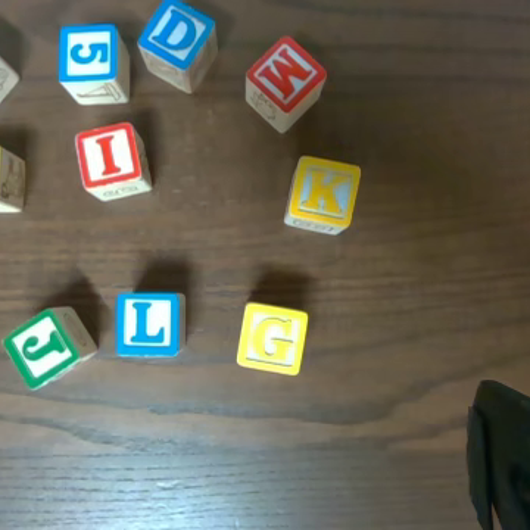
- When the wrist drifts right in the image from above the red-faced cube at pixel (111, 152), is it going toward or away from the yellow cube at pixel (271, 343)?
- Toward.
- To start with the rightmost of the two items in the image, which should the arm pick up, the yellow cube at pixel (271, 343) or the red-faced cube at pixel (111, 152)?
- The yellow cube.
